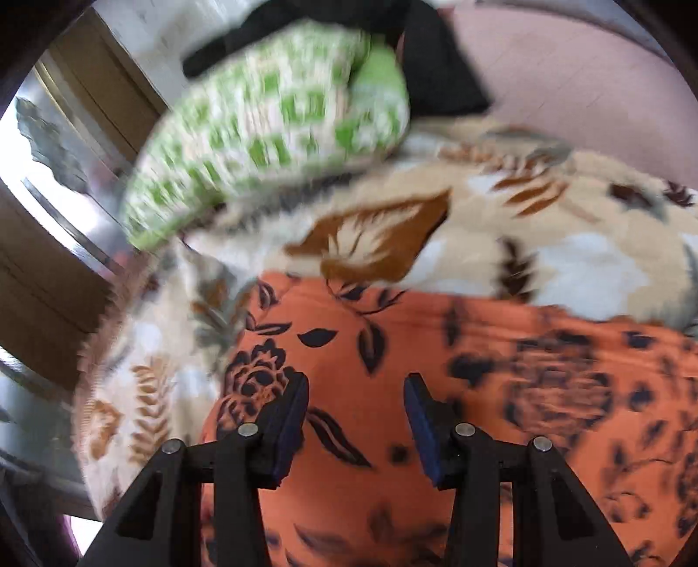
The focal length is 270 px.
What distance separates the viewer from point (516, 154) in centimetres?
20.4

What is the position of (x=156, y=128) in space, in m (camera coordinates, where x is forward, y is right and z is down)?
(0.225, -0.264, -0.239)

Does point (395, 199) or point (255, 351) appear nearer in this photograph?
point (255, 351)

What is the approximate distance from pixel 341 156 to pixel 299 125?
0.154ft

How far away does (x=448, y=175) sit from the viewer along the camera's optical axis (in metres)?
0.225

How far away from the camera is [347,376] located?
15.2cm

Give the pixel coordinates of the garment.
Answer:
(436,393)

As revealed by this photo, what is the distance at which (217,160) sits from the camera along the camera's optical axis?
0.222 meters

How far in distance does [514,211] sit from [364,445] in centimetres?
20.5

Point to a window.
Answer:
(44, 153)

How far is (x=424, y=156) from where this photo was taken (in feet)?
0.810

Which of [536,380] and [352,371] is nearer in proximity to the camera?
[536,380]

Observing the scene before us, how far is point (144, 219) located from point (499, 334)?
17.64 inches

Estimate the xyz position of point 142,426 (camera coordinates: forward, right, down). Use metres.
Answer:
(0.207, -0.235, 0.135)

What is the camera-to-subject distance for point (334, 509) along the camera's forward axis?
4.37 inches

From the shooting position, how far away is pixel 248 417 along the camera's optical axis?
0.150 meters

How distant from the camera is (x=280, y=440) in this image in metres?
0.075

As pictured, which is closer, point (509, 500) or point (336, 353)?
point (509, 500)

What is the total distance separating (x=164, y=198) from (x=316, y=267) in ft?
0.833
